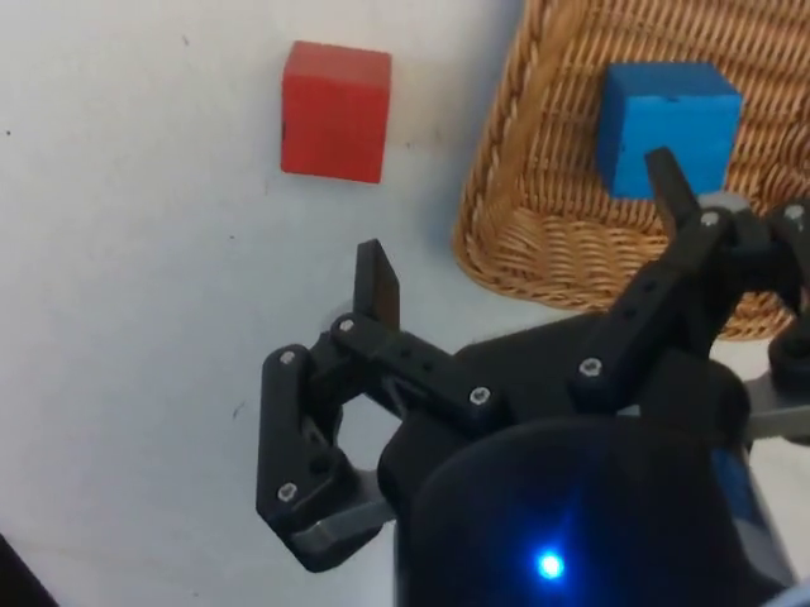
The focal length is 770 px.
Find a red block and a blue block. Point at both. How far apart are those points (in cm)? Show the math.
Red block: at (336, 111), depth ≈ 35.5 cm
Blue block: at (666, 128), depth ≈ 34.1 cm
Difference across the image ≈ 14.7 cm
Depth difference = 35.5 - 34.1 = 1.4 cm
Distance = √(difference across the image² + depth difference²) = √(14.7² + 1.4²) = 14.8 cm
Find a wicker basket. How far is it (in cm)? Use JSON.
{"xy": [506, 191], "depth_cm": 40.0}
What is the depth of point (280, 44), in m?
0.388
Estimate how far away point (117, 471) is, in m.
0.561
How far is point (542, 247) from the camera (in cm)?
41.1
